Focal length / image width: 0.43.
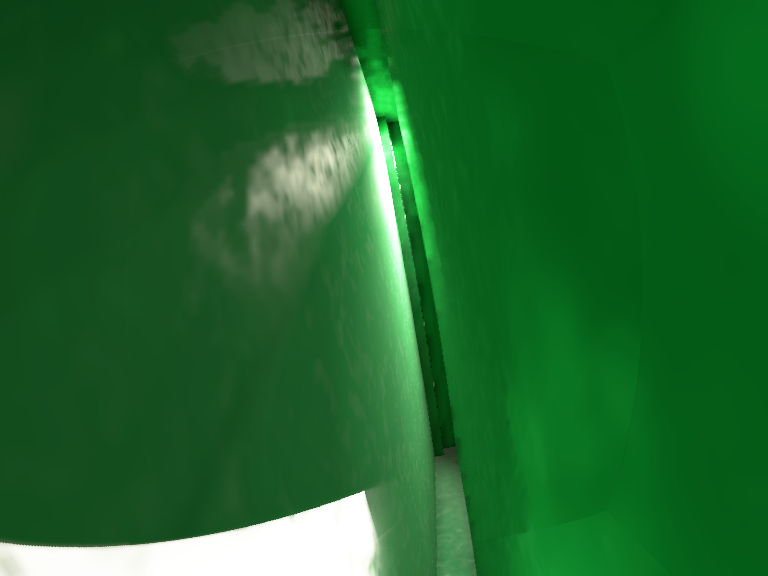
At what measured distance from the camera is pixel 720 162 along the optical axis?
0.034m

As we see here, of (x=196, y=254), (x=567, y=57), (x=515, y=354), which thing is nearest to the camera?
(x=567, y=57)

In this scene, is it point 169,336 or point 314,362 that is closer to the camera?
point 169,336

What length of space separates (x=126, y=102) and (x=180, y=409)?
14.1 centimetres

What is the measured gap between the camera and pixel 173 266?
13.3 centimetres

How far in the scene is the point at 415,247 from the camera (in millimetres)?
2415

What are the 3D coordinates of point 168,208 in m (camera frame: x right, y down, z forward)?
(-0.104, -0.038, 0.132)

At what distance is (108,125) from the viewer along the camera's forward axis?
0.297 ft

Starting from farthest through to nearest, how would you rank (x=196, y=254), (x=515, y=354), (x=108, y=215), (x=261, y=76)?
(x=261, y=76), (x=515, y=354), (x=196, y=254), (x=108, y=215)

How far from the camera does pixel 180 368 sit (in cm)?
12.6

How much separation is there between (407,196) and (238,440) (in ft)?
7.940

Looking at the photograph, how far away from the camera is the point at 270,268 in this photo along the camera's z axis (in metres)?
0.241

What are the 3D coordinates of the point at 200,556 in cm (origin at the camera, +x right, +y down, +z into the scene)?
(-8.1, 11.8, 9.5)

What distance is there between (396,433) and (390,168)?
204.0cm

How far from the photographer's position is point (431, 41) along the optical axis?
27.3cm

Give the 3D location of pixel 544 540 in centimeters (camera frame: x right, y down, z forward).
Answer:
(11.1, 17.4, 16.1)

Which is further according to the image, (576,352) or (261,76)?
(261,76)

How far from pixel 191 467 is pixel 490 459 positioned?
424mm

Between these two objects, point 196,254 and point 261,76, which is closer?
point 196,254

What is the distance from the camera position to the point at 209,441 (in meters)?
0.132

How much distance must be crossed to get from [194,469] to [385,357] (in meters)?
0.628

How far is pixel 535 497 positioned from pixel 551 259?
0.582ft

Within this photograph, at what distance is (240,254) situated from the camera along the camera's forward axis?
0.199m
